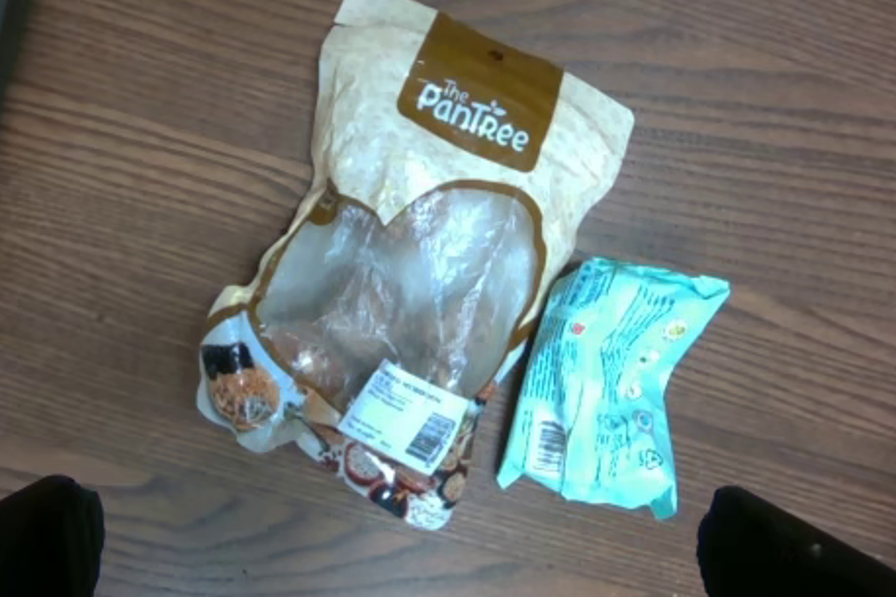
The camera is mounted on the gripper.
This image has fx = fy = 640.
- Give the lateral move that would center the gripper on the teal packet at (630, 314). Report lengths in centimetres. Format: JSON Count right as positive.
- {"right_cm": 10.6}
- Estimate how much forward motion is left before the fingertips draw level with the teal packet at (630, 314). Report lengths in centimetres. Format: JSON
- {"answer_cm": 18.1}
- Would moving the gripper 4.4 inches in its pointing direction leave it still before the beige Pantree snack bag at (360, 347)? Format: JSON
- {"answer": true}
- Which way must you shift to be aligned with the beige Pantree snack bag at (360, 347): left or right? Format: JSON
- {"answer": "left"}
